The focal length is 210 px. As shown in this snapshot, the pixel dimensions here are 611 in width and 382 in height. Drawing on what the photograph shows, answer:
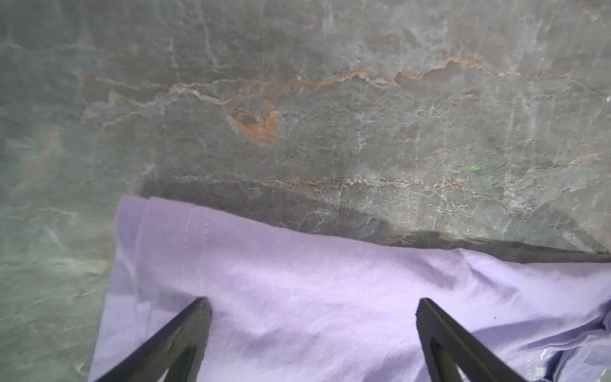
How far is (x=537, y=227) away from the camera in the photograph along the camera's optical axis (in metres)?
0.17

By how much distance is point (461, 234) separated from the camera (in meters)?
0.15

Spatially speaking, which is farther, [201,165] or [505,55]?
[505,55]

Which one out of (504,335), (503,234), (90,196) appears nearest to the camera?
(90,196)

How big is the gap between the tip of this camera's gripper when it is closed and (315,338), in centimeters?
4.6

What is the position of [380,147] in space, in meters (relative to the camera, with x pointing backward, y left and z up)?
(-0.111, -0.037, 0.020)

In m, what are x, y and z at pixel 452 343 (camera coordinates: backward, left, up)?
(-0.069, -0.046, -0.047)

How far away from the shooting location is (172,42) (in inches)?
2.99

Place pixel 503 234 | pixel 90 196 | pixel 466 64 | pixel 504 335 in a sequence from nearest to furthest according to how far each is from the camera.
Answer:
pixel 90 196, pixel 466 64, pixel 503 234, pixel 504 335

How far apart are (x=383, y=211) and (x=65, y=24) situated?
0.15 m

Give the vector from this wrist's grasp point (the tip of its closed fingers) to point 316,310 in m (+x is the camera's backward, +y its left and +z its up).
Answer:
(-0.025, -0.003, -0.014)

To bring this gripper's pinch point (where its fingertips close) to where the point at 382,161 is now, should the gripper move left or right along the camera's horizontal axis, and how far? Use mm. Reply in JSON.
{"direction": "right", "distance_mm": 38}

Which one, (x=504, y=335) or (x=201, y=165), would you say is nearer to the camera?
(x=201, y=165)

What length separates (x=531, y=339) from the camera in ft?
0.66

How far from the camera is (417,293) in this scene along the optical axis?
0.459 feet

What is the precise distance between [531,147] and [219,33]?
0.643 feet

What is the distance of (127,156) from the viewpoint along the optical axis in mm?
82

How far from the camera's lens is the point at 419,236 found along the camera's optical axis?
0.14 meters

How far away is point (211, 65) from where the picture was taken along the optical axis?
81mm

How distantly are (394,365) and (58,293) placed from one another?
0.661 ft

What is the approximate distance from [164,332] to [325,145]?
0.09 metres

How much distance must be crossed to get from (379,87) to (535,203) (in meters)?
0.16

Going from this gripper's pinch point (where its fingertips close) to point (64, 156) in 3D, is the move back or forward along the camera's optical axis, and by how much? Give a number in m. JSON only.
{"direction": "back", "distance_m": 0.018}

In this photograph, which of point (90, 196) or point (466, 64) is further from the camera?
point (466, 64)

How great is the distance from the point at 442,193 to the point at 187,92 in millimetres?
143

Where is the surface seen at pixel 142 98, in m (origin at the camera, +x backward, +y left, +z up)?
(-0.078, 0.062, 0.031)

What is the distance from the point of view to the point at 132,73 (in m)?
0.07
